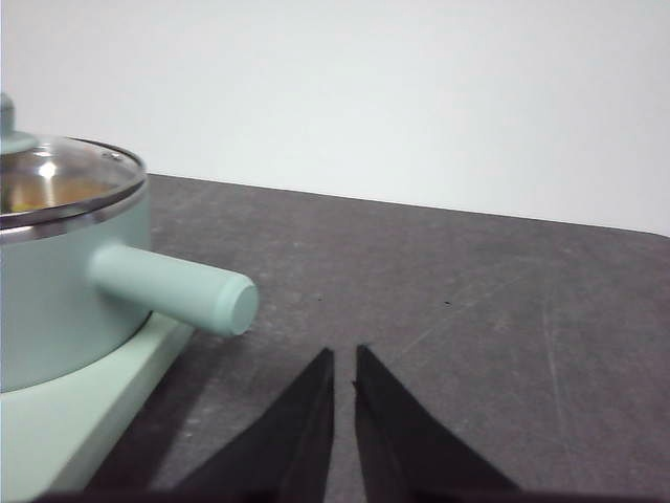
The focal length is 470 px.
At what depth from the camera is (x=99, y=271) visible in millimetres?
240

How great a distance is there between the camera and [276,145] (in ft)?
2.41

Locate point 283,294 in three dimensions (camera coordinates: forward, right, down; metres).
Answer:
(0.455, -0.058, 0.044)

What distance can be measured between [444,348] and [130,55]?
2.048ft

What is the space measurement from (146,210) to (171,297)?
0.269 feet

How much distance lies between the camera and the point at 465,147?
707 mm

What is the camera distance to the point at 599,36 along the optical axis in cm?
63.0

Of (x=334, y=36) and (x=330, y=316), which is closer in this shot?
(x=330, y=316)

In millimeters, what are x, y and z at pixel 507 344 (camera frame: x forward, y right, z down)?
(417, 144, 83)

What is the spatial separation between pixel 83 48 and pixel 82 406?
657 millimetres

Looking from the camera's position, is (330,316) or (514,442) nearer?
(514,442)

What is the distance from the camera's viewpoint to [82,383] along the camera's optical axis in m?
0.25

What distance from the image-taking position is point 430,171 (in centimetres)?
72.6

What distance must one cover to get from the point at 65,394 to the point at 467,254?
46.3 centimetres

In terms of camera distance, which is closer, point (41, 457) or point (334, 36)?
point (41, 457)

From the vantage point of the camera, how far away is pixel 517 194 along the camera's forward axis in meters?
0.73

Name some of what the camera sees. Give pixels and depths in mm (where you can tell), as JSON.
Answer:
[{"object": "pumpkin", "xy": [47, 192]}, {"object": "lid", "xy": [72, 172]}, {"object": "steamer", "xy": [51, 304], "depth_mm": 232}]

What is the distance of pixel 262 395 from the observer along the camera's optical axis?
1.081ft
